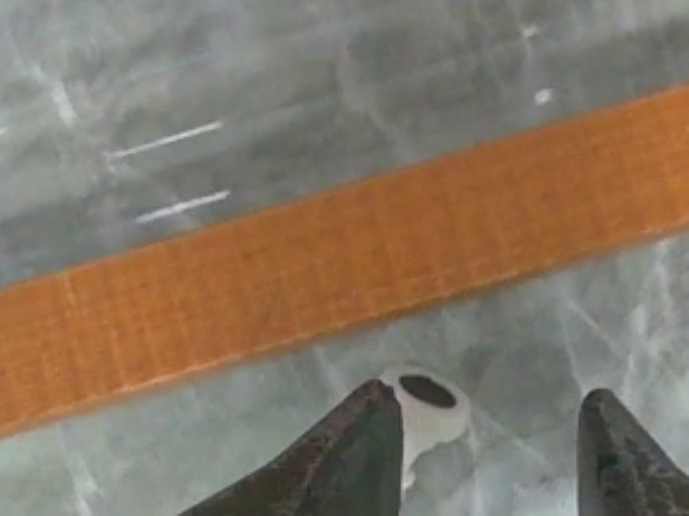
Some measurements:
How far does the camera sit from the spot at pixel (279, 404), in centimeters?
The range from the camera to the spot at pixel (279, 404) is 17.7 centimeters.

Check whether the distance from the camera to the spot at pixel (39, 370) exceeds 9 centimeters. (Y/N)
Y

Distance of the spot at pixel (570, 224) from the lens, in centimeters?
Measured from the camera, the spot at pixel (570, 224) is 14.3 centimeters away.

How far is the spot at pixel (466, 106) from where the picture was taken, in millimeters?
The spot at pixel (466, 106) lies at roughly 167 millimeters from the camera.

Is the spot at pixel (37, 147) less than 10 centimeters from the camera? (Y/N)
N

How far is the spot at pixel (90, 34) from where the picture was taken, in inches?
The camera is separated from the spot at pixel (90, 34) by 6.8 inches.

